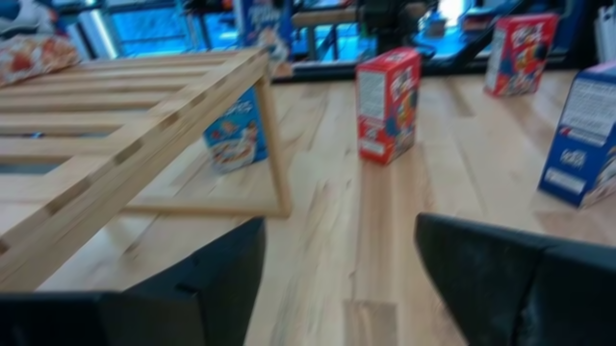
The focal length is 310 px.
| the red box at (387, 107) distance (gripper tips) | 28.2 cm. |
